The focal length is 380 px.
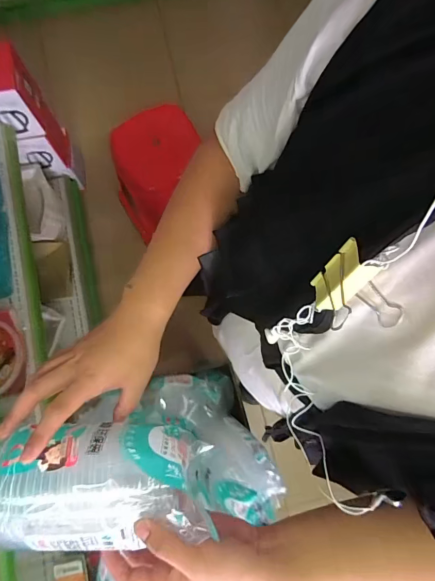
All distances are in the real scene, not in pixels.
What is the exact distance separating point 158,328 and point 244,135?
21.3 centimetres

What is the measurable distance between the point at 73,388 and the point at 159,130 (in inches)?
44.96

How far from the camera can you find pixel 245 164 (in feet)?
1.299

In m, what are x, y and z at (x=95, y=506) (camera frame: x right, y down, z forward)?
(-0.116, 0.206, 0.358)

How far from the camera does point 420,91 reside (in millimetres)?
199

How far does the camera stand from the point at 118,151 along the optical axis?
50.70 inches

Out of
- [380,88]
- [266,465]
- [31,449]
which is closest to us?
[380,88]

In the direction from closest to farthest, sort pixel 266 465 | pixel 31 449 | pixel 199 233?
pixel 31 449
pixel 199 233
pixel 266 465

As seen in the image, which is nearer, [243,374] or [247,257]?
[247,257]

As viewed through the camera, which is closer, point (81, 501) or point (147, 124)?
point (81, 501)

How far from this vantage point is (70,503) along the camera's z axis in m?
0.358

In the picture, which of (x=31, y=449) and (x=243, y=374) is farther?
(x=243, y=374)

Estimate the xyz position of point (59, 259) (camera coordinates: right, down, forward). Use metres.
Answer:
(-0.648, -0.128, 1.535)

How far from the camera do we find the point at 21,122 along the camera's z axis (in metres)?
1.303

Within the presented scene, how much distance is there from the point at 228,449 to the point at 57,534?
35.2cm

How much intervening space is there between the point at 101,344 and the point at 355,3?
0.344 meters

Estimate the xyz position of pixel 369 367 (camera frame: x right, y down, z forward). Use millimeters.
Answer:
(117, 59, 289)

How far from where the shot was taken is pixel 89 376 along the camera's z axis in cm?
36.8

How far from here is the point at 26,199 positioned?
4.649 feet

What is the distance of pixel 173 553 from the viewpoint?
334mm

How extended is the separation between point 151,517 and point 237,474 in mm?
293

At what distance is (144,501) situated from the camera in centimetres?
36.2

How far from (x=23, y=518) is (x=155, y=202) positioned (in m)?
1.220
